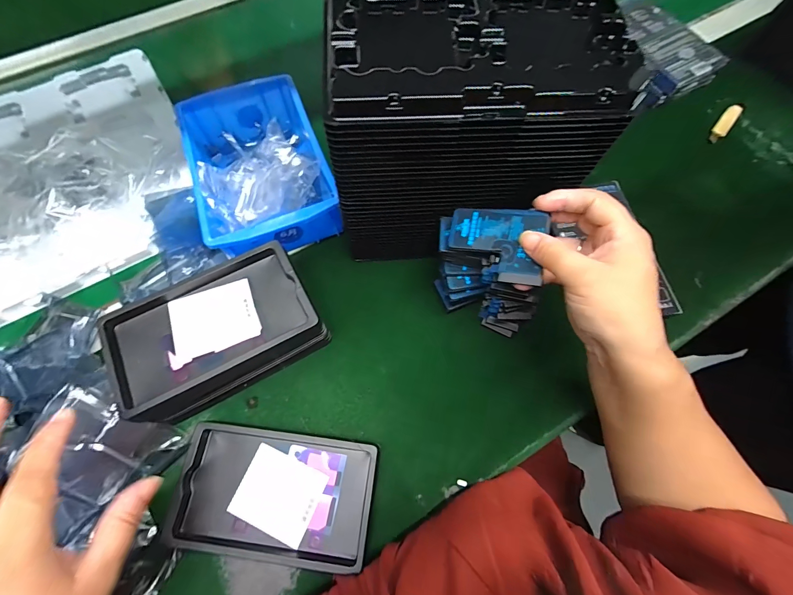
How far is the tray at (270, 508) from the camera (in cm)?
28.1
